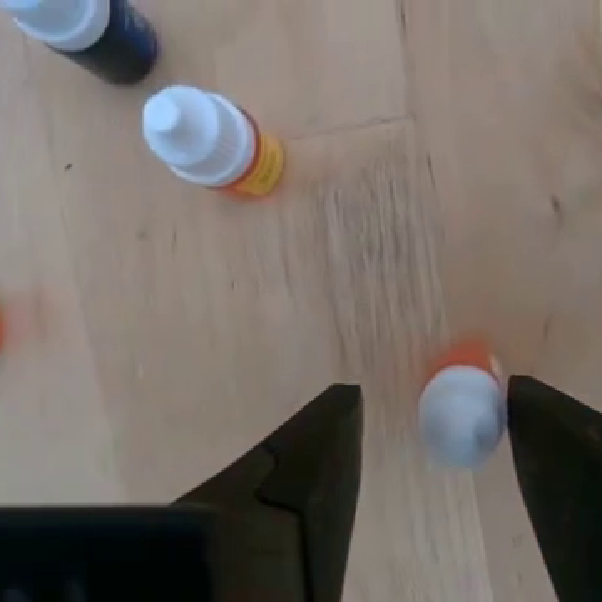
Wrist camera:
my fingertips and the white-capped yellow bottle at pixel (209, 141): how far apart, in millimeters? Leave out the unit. 64
